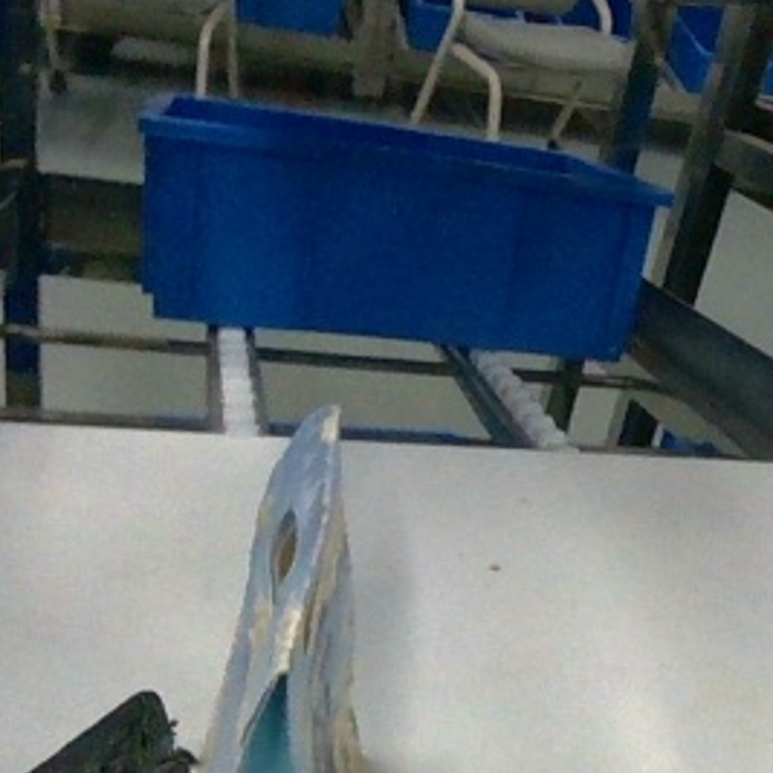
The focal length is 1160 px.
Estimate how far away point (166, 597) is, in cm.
51.0
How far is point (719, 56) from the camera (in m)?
1.279
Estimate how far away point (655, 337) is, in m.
1.224
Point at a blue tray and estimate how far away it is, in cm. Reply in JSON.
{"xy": [288, 218], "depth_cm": 100.4}
